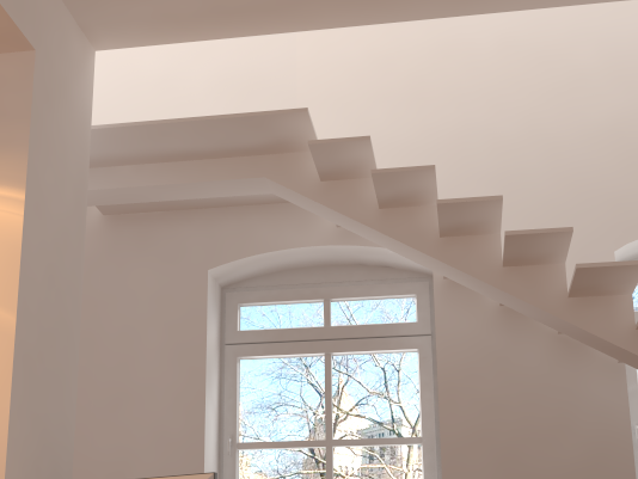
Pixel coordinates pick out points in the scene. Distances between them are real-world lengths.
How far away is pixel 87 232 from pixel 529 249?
2.75m

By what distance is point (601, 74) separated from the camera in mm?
6265

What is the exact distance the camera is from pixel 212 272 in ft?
20.5

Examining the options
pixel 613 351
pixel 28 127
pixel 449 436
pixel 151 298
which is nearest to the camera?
pixel 28 127

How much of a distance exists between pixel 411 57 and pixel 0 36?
9.09 feet

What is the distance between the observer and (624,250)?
235 inches

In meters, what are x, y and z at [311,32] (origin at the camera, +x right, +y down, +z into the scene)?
(-0.05, -1.27, 6.64)

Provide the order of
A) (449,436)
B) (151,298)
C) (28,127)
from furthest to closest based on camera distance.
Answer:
(151,298)
(449,436)
(28,127)

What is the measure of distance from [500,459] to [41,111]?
115 inches

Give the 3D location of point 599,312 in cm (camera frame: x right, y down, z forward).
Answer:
(134, 35, 510)

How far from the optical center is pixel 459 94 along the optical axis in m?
6.35

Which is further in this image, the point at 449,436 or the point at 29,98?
the point at 449,436

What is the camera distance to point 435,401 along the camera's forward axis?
6.09 m

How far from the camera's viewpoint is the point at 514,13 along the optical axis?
21.3ft

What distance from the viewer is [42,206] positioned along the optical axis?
4514 millimetres

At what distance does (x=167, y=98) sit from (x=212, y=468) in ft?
7.55

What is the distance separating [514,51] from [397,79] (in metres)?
0.70

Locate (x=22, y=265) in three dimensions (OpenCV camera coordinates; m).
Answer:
(-1.20, 0.11, 4.25)

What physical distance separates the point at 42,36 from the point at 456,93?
2.63 metres

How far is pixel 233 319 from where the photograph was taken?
6.41 meters

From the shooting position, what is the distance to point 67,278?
4.74 m

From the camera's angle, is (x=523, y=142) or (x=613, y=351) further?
(x=523, y=142)

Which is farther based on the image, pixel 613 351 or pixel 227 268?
pixel 227 268
